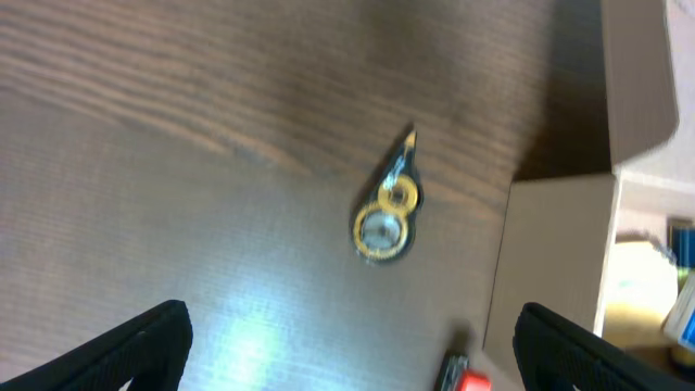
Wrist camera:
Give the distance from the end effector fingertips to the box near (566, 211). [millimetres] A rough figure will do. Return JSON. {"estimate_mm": 176}
